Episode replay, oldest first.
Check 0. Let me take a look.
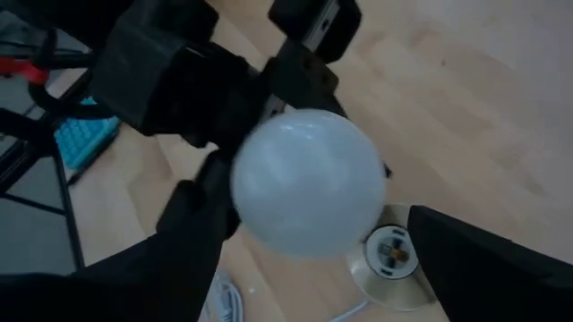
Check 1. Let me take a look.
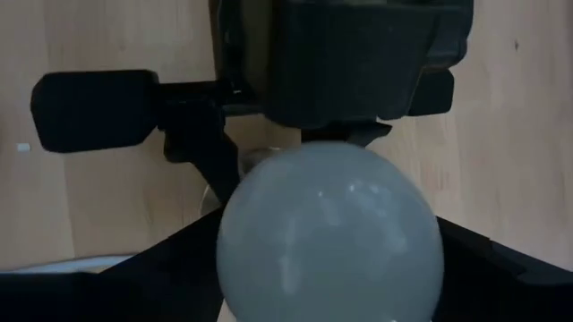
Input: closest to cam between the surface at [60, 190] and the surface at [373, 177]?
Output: the surface at [373, 177]
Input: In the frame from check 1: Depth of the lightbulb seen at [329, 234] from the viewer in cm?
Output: approx. 6.3 cm
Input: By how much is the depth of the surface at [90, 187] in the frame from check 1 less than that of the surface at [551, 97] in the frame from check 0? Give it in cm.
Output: 9.1 cm
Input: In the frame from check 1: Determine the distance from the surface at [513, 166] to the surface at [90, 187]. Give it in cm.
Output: approx. 35.1 cm
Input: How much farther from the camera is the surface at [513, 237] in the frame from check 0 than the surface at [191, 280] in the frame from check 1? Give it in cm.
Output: 18.5 cm
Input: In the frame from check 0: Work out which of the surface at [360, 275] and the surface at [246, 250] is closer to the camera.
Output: the surface at [360, 275]
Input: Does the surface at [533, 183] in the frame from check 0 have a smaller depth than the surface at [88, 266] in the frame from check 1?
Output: no
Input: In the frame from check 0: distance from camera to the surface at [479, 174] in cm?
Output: approx. 27.8 cm
